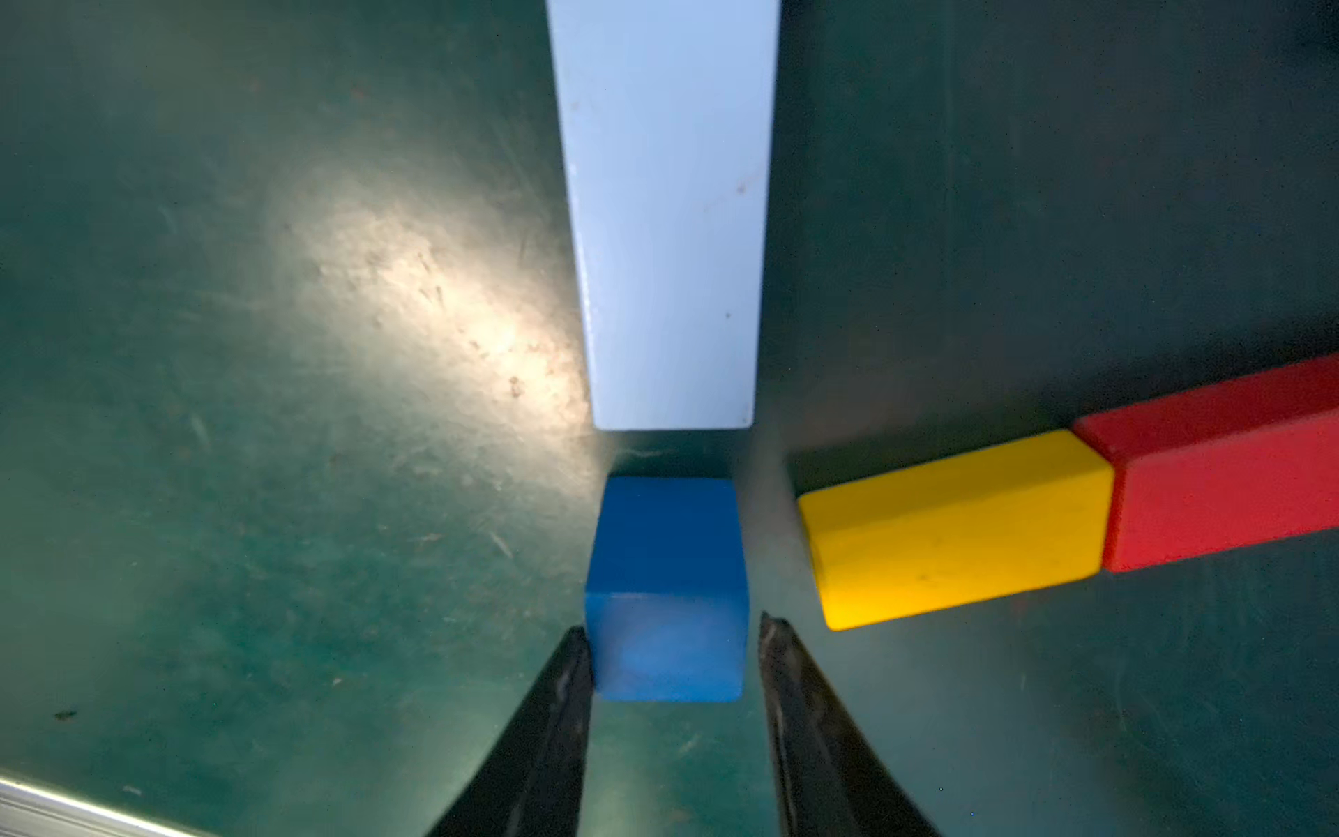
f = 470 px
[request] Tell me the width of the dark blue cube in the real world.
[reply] Roughly 0.028 metres.
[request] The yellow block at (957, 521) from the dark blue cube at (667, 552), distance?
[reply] About 0.058 metres apart.
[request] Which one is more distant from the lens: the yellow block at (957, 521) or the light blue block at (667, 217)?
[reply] Farther: the yellow block
